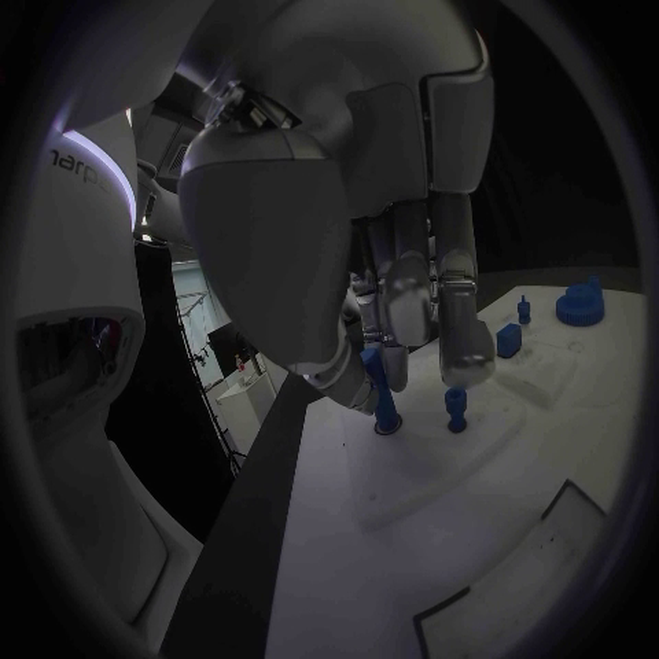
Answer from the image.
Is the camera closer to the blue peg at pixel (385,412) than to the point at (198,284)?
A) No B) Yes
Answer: B) Yes
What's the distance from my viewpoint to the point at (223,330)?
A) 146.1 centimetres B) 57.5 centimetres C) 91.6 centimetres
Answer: A) 146.1 centimetres
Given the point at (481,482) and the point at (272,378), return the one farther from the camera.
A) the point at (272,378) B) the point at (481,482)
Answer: A) the point at (272,378)
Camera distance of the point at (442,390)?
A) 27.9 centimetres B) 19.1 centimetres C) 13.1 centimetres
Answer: C) 13.1 centimetres
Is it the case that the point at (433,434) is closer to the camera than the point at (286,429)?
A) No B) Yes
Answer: B) Yes
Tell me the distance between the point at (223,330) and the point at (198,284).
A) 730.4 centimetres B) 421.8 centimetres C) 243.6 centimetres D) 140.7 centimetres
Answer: C) 243.6 centimetres
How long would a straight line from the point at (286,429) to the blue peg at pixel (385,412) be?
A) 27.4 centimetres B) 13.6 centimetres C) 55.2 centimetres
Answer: B) 13.6 centimetres
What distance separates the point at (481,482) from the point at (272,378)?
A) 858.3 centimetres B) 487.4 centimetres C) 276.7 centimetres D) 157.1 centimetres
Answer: D) 157.1 centimetres
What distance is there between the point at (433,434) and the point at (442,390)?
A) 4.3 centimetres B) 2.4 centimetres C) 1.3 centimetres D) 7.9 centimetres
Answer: A) 4.3 centimetres
